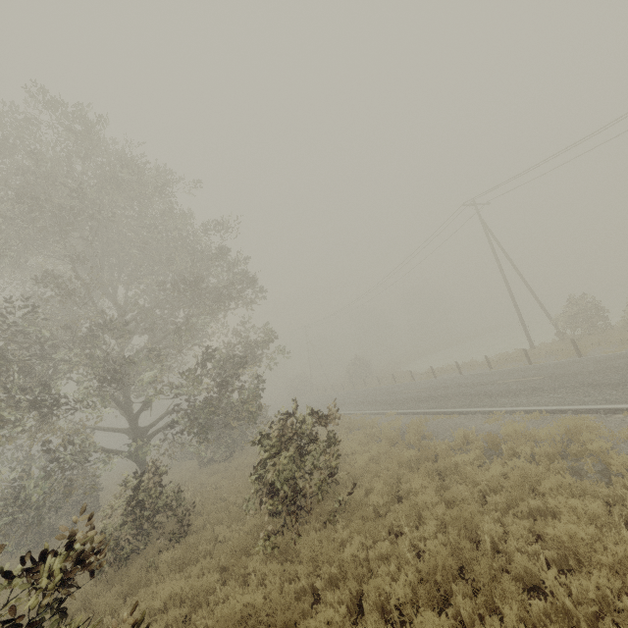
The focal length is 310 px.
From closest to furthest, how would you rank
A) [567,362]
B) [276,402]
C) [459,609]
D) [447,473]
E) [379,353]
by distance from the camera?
[459,609] < [447,473] < [567,362] < [276,402] < [379,353]

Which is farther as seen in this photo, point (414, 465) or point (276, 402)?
point (276, 402)

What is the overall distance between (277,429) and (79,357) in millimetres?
9605

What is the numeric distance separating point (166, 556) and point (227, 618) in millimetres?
4387

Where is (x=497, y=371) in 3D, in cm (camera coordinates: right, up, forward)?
(1103, -344, 1883)

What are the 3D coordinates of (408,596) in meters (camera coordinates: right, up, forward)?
(1.46, -4.34, 4.84)

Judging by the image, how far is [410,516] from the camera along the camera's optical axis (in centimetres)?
683

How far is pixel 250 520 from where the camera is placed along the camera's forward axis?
8.66 meters

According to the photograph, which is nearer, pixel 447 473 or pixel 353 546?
pixel 353 546

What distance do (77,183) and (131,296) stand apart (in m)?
5.37

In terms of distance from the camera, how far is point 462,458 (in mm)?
8414

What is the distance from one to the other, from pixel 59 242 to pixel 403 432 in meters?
16.4

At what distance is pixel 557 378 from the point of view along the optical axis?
13.0 meters

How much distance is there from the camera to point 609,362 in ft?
42.0

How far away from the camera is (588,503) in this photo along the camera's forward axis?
5047mm

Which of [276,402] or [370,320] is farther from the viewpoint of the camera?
[370,320]

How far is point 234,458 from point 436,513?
15.2 meters

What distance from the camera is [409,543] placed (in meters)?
6.11

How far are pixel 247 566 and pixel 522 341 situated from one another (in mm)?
34856

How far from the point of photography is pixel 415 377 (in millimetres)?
29984

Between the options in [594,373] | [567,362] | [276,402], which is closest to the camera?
[594,373]

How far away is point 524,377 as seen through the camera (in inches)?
591
